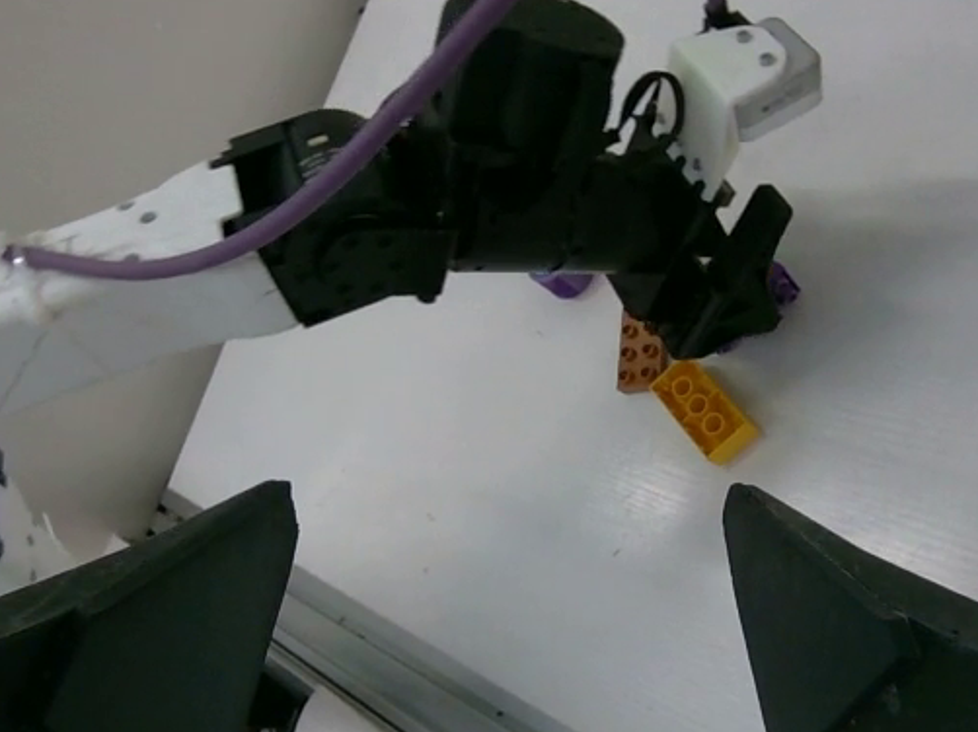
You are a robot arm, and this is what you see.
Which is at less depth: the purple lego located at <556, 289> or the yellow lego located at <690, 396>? the yellow lego
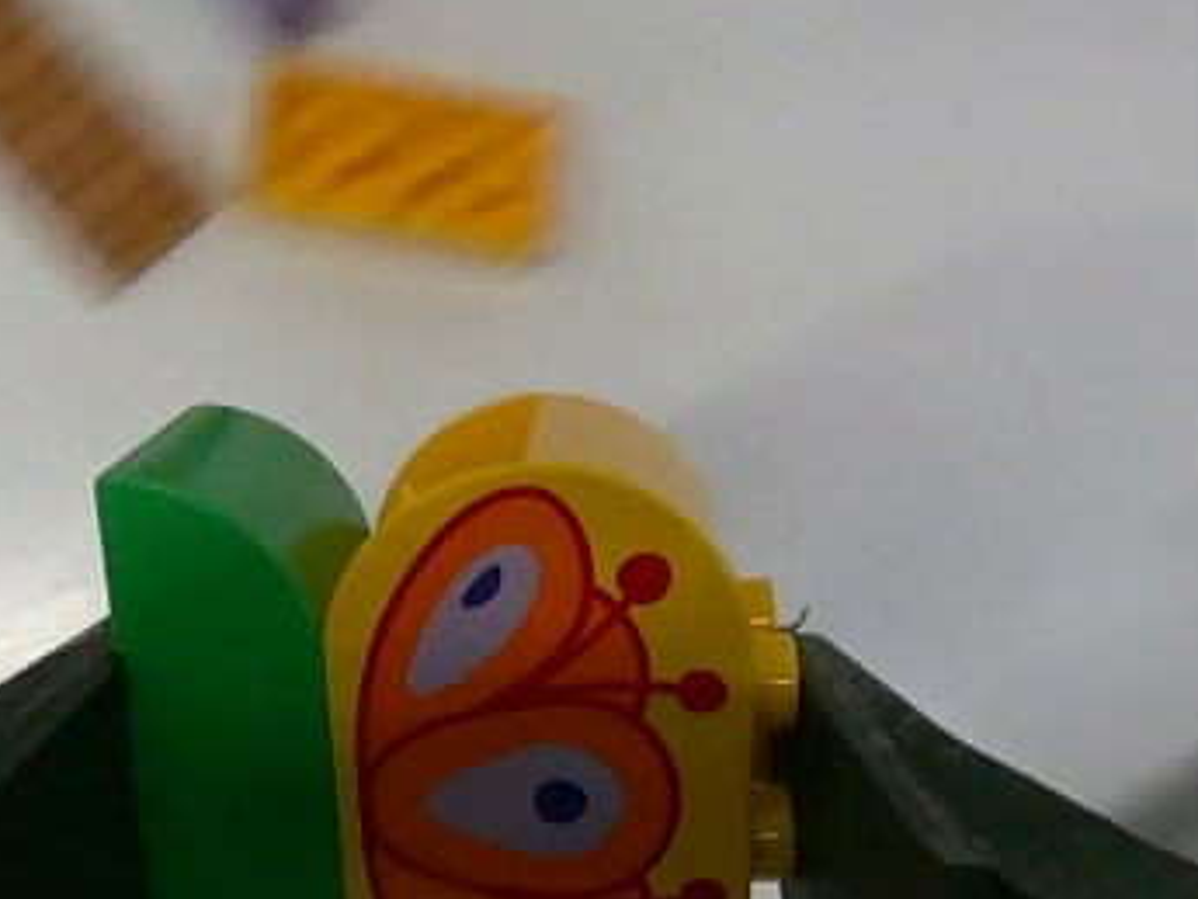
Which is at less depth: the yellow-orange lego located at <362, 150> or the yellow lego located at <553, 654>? the yellow lego
